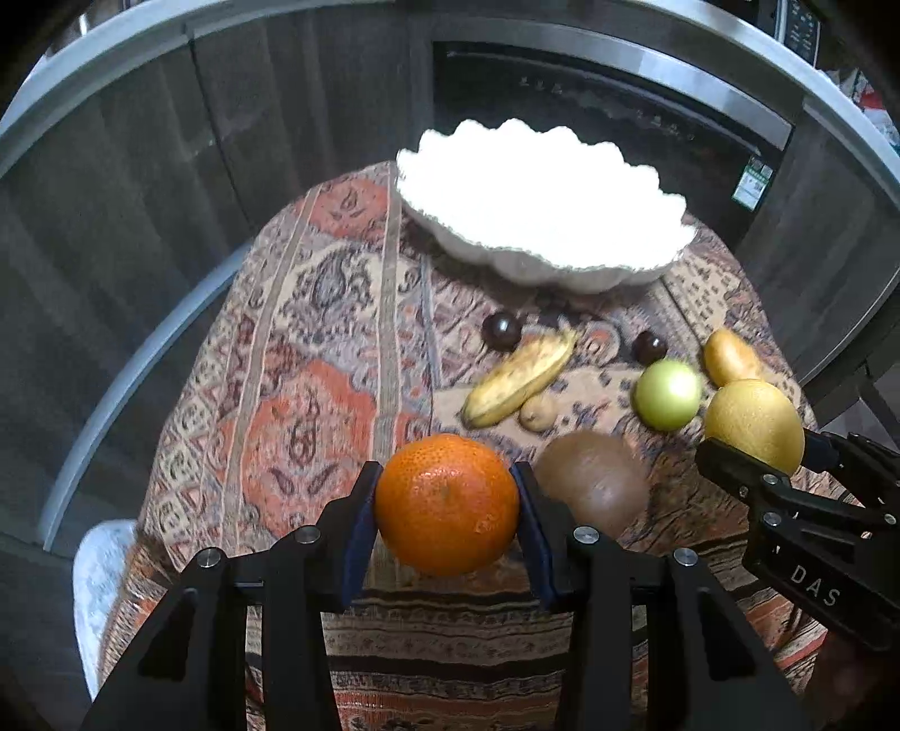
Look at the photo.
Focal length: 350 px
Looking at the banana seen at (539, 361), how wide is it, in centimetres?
about 2.7 cm
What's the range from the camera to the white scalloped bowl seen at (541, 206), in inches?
about 11.2 in
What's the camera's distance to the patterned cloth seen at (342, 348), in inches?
about 9.6 in
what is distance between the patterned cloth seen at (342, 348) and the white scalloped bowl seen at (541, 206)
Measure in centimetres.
about 22.0 cm
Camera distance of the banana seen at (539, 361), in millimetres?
about 211 mm
